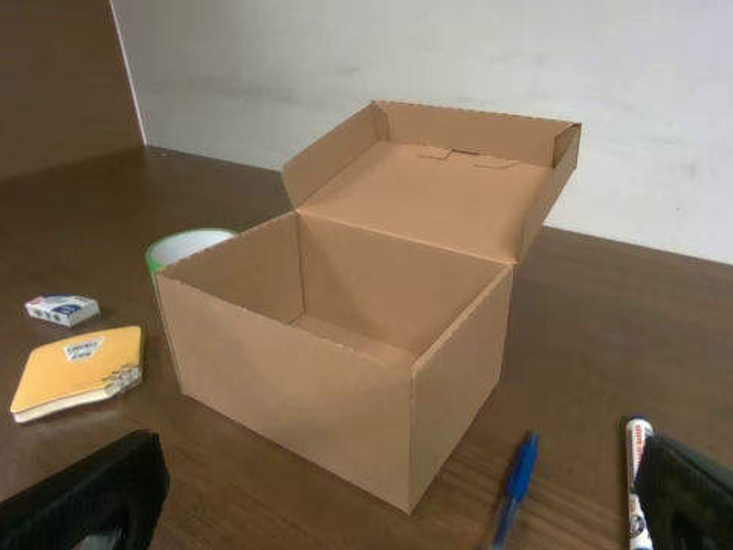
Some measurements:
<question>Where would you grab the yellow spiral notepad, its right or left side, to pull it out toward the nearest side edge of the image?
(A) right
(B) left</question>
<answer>B</answer>
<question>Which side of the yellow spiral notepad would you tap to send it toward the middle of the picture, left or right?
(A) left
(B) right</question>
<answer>A</answer>
